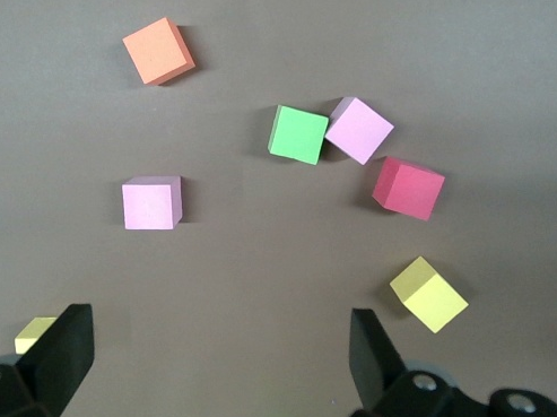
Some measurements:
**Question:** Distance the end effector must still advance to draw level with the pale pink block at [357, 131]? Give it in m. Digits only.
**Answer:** 0.377

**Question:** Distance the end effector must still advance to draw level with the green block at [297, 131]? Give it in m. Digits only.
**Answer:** 0.382

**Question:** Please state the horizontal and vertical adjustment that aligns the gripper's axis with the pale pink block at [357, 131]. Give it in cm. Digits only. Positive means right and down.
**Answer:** [14.1, -7.0]

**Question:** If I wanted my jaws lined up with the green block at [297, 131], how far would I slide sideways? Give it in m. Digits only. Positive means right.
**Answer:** 0.068

